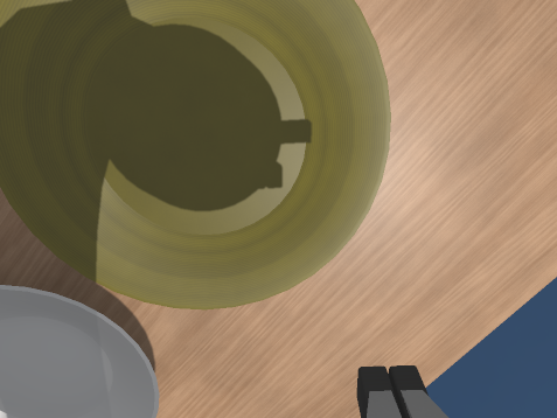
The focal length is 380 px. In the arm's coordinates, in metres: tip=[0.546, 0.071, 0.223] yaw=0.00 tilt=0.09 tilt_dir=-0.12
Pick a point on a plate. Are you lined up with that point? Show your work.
Plate: pixel (192, 140)
Spot straight below the gripper: (323, 232)
Offset right in the picture ~ -0.076 m
Offset up in the picture ~ 0.057 m
Picture right, in the arm's axes = (cos(yaw), sin(yaw)) = (cos(0.00), sin(0.00)) = (1.000, 0.000)
Picture up, in the arm's axes = (-sin(yaw), cos(yaw)) = (0.000, 1.000)
Move = offset right * picture right + offset up * picture up = -0.076 * (1.000, 0.000) + 0.057 * (0.000, 1.000) = (-0.076, 0.057) m
New position = tip + move = (0.546, 0.071) + (-0.076, 0.057) = (0.470, 0.128) m
Length of the move = sqrt((-0.076)**2 + 0.057**2) = 0.095 m
Lined up (within 0.02 m)? 0.095 >= 0.02, so no
